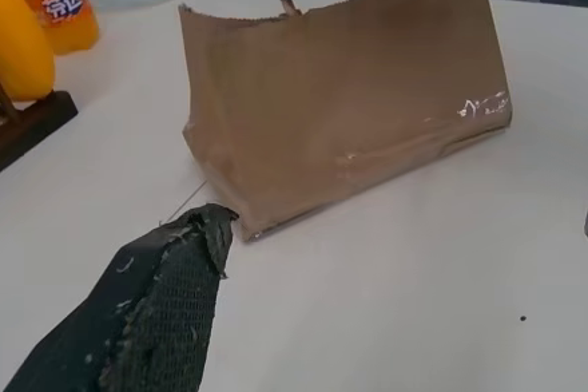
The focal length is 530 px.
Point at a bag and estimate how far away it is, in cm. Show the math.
Pixel: (320, 103)
Endpoints: (186, 126), (505, 81)
Apparent span = √((505 − 186)² + (126 − 81)²) = 322 px
Physical span ≈ 21.1 cm
Depth = focal length × physical span / apparent span = 530 × 21.1 / 322 = 34.7 cm
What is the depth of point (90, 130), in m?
0.441
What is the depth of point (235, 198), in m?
0.320
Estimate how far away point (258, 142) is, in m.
0.308
